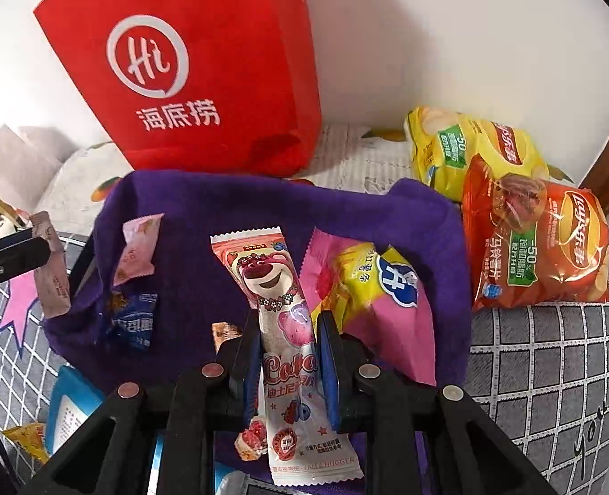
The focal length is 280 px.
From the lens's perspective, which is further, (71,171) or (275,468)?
(71,171)

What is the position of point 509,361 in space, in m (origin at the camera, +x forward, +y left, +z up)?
(0.157, -0.160, -0.087)

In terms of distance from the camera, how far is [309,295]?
188 millimetres

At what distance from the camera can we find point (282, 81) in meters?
0.174

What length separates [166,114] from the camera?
207 mm

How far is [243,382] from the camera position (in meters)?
0.072

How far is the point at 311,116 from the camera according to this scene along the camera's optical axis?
9.95 inches

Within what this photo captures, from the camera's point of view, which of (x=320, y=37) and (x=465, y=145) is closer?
(x=465, y=145)

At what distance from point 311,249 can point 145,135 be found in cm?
20.7

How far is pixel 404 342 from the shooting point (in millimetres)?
131

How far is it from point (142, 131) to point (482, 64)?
0.371m

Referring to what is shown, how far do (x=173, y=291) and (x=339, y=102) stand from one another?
0.887 feet

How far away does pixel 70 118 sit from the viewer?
1.093ft

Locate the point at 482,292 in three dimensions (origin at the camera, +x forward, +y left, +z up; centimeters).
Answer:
(16.7, -12.7, -3.2)

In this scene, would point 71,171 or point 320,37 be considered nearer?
point 320,37

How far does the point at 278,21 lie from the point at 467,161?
0.187m

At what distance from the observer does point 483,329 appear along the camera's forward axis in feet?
0.567

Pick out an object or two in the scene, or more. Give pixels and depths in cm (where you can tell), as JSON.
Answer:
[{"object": "purple cloth", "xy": [196, 212], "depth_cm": 24.4}, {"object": "red bag", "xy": [205, 55], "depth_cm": 15.3}, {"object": "bed", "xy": [555, 382]}]
